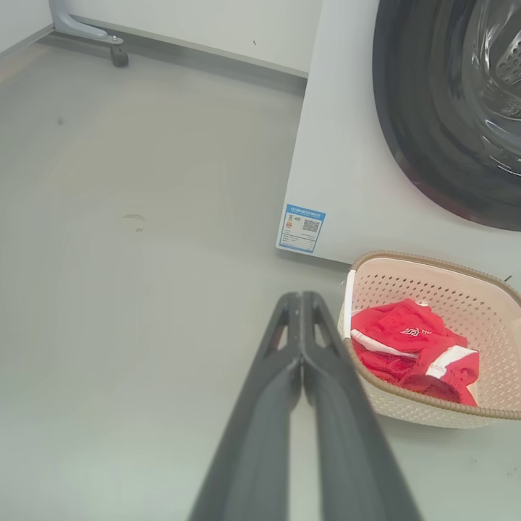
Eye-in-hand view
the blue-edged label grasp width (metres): 0.065
